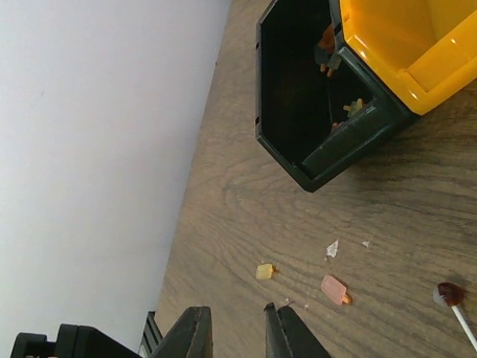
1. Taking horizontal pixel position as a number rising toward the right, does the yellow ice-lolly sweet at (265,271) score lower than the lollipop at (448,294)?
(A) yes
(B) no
A
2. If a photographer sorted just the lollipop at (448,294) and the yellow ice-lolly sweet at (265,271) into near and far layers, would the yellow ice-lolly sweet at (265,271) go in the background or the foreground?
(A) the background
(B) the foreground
A
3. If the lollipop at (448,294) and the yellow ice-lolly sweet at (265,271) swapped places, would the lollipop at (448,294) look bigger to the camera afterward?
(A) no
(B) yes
A
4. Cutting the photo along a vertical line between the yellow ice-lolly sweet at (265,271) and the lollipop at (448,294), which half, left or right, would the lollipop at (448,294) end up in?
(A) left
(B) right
B
